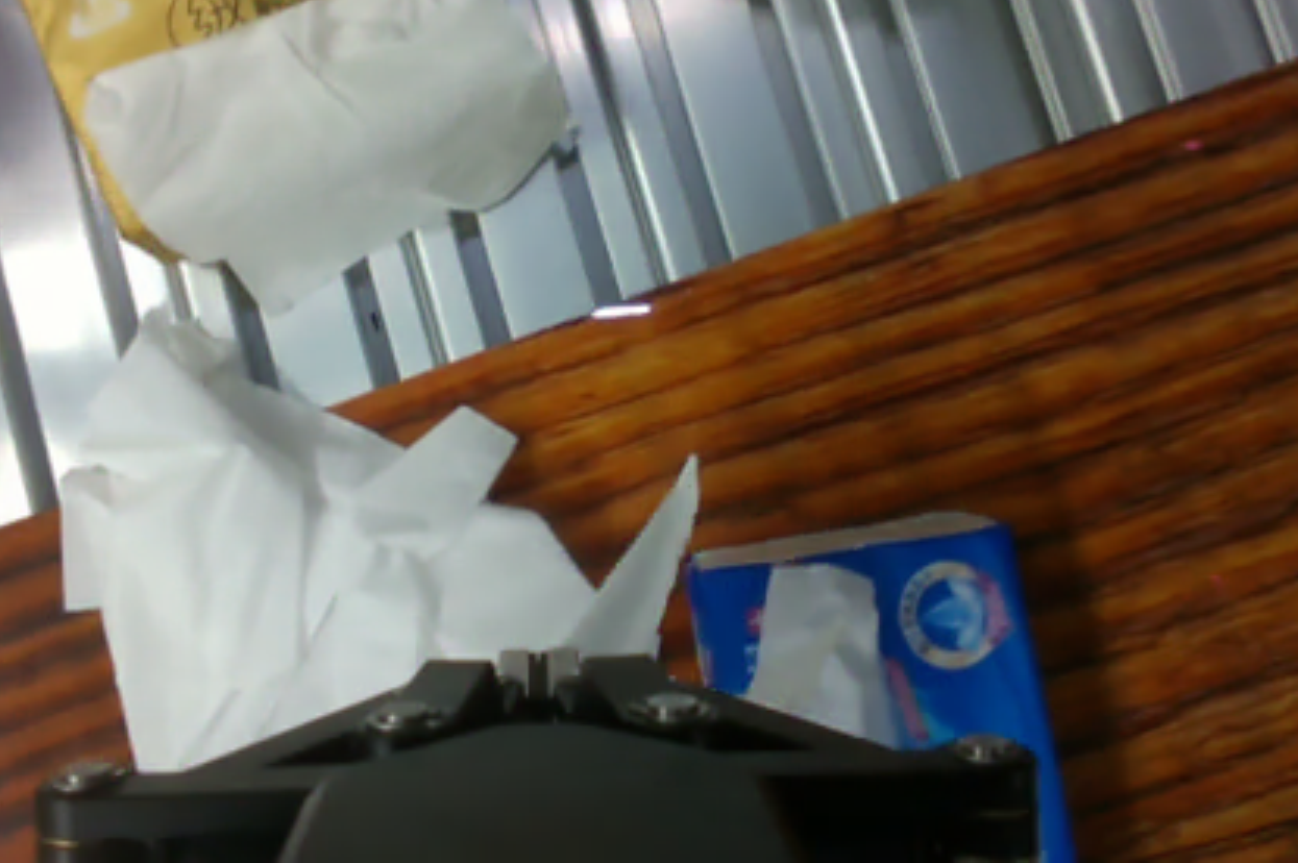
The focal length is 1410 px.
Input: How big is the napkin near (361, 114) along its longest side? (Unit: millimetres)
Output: 129 mm.
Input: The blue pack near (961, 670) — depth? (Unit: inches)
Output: 16.2 in.
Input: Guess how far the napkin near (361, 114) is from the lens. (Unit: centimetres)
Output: 42.4 cm.
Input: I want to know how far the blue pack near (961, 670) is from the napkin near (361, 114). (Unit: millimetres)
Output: 241 mm.
